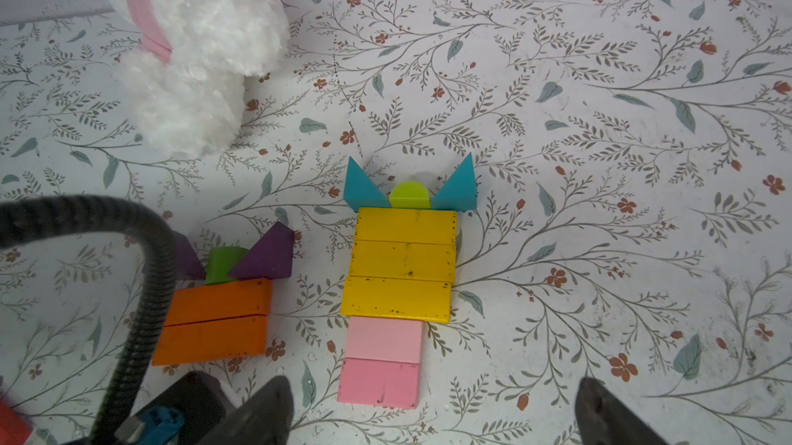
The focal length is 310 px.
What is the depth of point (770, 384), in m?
0.222
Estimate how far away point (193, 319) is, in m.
0.261
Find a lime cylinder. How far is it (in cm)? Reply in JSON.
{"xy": [409, 195], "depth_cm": 26.6}
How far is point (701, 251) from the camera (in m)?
0.257
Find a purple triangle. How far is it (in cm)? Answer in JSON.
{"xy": [265, 253], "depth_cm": 26.0}
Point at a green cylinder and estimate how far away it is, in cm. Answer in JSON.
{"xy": [225, 262], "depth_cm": 27.5}
